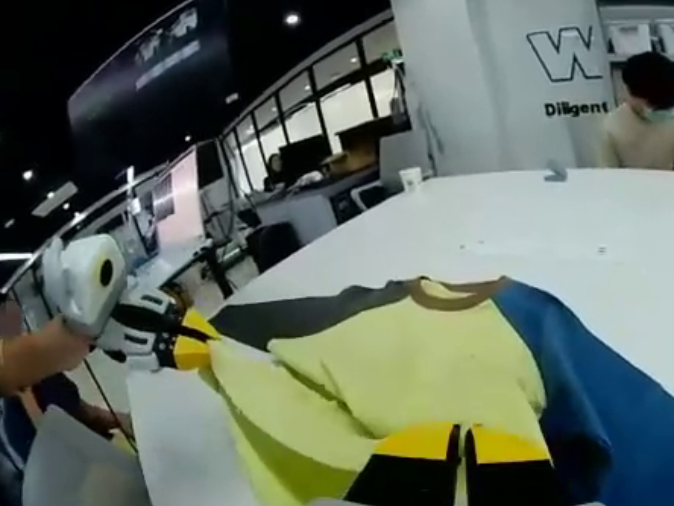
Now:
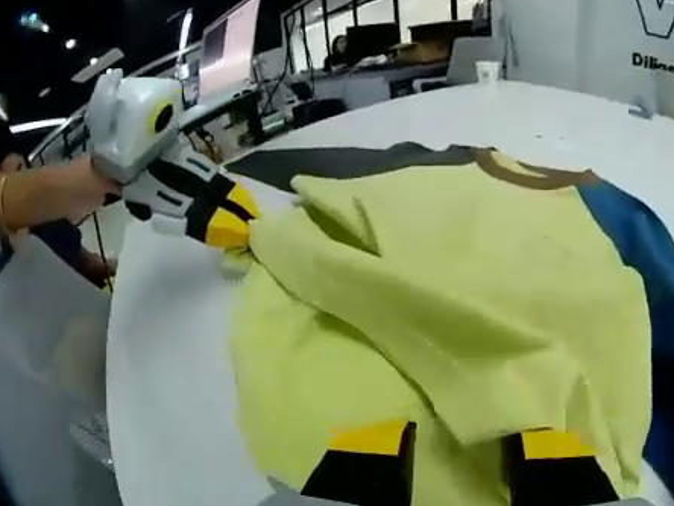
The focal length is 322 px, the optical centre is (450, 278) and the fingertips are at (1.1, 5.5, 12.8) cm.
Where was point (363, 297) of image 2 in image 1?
[339, 441]
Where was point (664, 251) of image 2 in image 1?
[568, 336]
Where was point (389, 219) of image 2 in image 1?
[348, 368]
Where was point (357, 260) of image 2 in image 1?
[328, 410]
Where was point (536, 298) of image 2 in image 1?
[464, 412]
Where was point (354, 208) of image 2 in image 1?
[321, 368]
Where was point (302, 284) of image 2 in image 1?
[289, 432]
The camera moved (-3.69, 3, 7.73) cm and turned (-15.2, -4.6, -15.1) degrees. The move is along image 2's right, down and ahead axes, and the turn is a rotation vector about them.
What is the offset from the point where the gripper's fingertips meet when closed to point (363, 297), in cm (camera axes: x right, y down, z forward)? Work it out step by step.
Same point in image 1: (339, 441)
Lens distortion: too large to triangulate
Depth by eye ≈ 16.6 cm
Right of the camera = (x − centre x) × depth ÷ focal length = (363 − 450) × 16.6 ÷ 322 = -4.5 cm
Down from the camera = (y − centre y) × depth ÷ focal length = (297 − 278) × 16.6 ÷ 322 = 1.0 cm
From the fingertips = (right, down, depth) − fingertips = (-4.5, 1.0, 16.6) − (1.1, 5.5, 12.8) = (-5.6, -4.5, 3.8) cm
Would closing now pinch that exact spot? no
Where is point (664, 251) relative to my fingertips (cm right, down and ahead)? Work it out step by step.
Same point in image 1: (568, 336)
Lens distortion: too large to triangulate
Depth by eye ≈ 20.7 cm
Right of the camera ≈ 16.4 cm
Down from the camera ≈ -2.1 cm
From the fingertips = (right, down, depth) − fingertips = (16.4, -2.1, 20.7) − (1.1, 5.5, 12.8) = (15.3, -7.6, 7.9) cm
Would closing now pinch that exact spot? no
